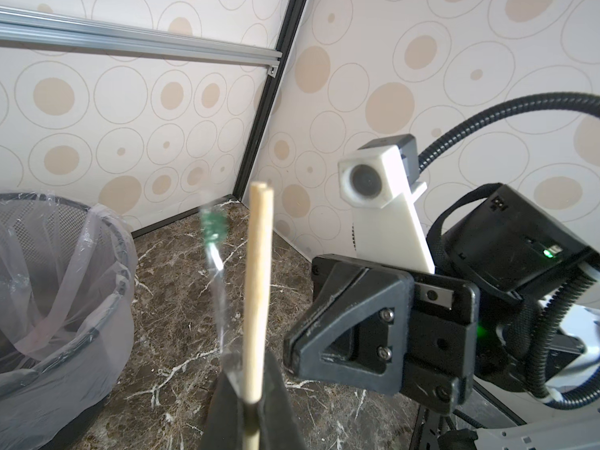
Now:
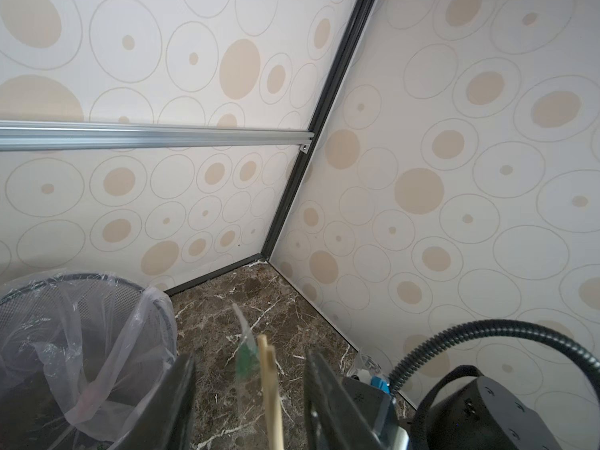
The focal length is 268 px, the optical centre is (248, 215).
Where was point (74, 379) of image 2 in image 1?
[22, 310]
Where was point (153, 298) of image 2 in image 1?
[101, 215]
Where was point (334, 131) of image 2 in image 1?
[304, 49]
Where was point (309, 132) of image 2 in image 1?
[276, 51]
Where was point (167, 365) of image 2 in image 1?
[121, 277]
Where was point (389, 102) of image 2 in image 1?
[361, 9]
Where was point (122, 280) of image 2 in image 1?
[64, 199]
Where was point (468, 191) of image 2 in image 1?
[438, 102]
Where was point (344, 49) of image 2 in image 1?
out of view
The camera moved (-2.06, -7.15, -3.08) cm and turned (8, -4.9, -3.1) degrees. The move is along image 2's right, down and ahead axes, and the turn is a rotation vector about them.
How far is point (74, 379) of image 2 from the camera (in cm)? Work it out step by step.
Match in image 1: (22, 310)
Lens distortion: small, but non-square pixels can throw off triangulation
Depth by eye ≈ 39.3 cm
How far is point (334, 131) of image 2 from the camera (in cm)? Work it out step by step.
Match in image 1: (304, 49)
Lens distortion: small, but non-square pixels can throw off triangulation
Depth by eye ≈ 78.0 cm
